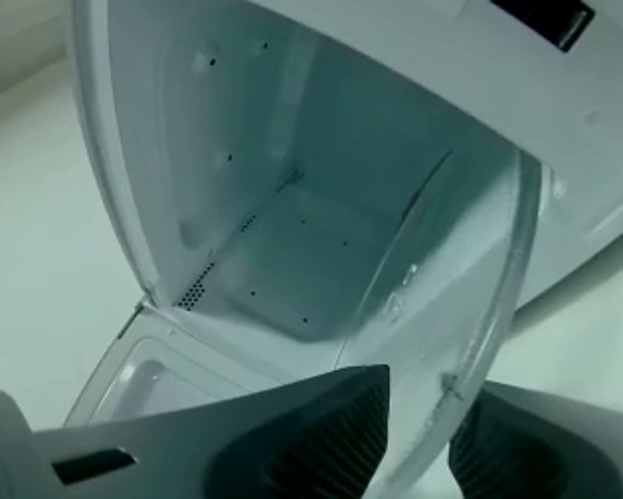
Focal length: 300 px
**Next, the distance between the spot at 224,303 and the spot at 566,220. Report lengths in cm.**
approx. 31.7 cm

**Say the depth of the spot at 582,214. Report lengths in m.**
approx. 0.062 m

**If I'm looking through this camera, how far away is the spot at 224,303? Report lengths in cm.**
approx. 32.9 cm

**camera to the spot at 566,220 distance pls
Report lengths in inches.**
approx. 2.6 in

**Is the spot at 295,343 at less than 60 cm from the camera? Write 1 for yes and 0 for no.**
1

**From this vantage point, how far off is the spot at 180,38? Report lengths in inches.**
approx. 5.5 in

